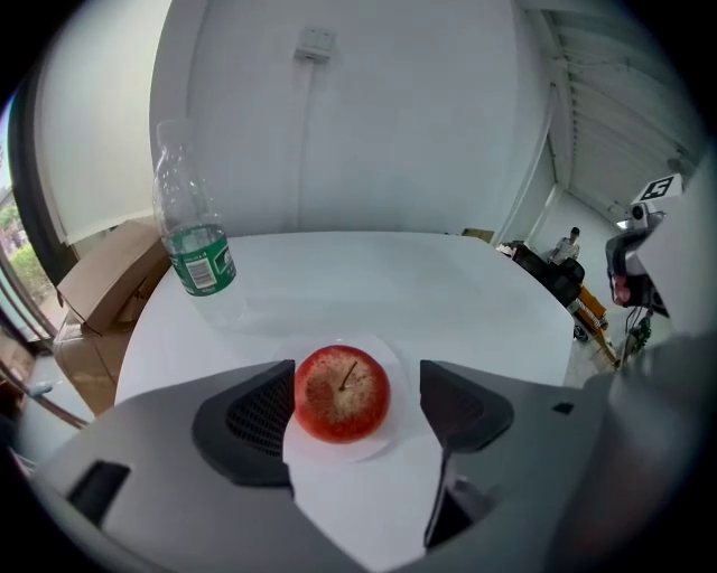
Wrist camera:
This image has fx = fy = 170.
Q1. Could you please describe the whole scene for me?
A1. A gripper is held over a white table, with a red apple on a small white plate between its two dark fingers. A clear plastic bottle with a green label stands on the table, and cardboard boxes sit to the left. In the background there are white walls, and a person can be seen in the distance on the right.

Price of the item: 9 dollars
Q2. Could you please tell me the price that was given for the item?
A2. 9 dollars

Q3. what depth is the small white plate located at (387, 440) at
Use centimetres. Answer in JSON.
A3. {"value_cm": 13.2}

Q4. I need to know which of the spot at (210, 302) and the spot at (431, 249) is farther from the camera. Answer in JSON.
A4. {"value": "spot at (431, 249)"}

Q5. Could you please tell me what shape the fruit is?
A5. The fruit is round.

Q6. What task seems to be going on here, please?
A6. The gripper seems to be about to pick up the apple, or to have just put it down.

Q7. I need to know: is the spot at (289, 405) over 5.5cm from the camera? Answer in JSON.
A7. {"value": true}

Q8. Could you estimate how far the spot at (478, 322) is from the camera, in centimetres? Answer in JSON.
A8. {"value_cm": 27.4}

